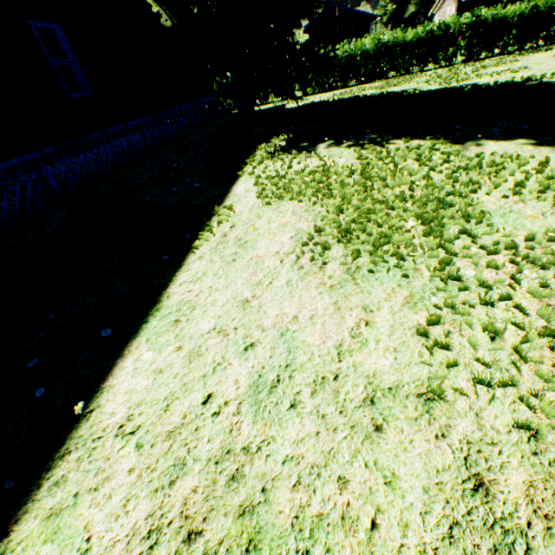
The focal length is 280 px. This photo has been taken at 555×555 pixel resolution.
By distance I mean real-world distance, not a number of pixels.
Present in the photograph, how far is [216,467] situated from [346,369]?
0.90 m

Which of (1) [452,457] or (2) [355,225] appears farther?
(2) [355,225]

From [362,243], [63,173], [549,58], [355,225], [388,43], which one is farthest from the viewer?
[388,43]

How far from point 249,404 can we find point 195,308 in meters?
1.12

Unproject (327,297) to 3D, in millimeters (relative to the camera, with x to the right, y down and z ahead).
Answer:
(414, 169, 2303)

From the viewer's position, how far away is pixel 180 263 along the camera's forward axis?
3.23m

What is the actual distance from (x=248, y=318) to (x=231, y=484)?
1139 millimetres

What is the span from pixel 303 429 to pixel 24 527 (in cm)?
146

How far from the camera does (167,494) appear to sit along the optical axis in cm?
138

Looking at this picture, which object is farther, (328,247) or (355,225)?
(355,225)

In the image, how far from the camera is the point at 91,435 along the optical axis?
1702 mm

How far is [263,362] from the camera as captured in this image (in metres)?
1.90

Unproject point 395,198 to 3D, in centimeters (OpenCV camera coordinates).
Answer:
(150, -100, 351)

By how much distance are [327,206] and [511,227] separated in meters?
1.95

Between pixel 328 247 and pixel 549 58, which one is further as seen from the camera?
pixel 549 58

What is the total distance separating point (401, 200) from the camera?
3387mm

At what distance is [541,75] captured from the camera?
809 cm

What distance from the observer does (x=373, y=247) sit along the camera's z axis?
2695mm

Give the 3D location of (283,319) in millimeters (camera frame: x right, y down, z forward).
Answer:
(45, 333, 2195)

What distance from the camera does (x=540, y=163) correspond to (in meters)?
3.50

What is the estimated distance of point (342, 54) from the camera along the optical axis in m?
16.6

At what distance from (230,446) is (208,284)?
1.60 meters

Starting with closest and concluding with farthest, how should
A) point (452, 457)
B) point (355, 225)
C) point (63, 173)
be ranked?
point (452, 457) → point (355, 225) → point (63, 173)
